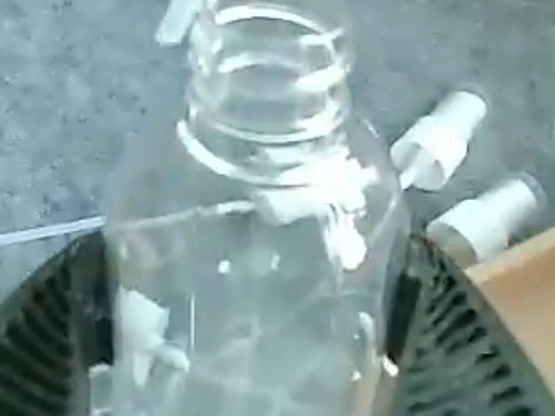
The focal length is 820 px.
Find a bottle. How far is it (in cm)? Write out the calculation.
Location: (257, 228)
Edges: (110, 260), (402, 260)
Apparent span = 402 - 110 = 292 px
True span ≈ 4.4 cm
Depth = focal length * true span / apparent span = 820 * 4.4 / 292 = 12.4 cm
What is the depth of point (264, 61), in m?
0.116
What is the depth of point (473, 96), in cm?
31.1
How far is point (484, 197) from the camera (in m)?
0.288
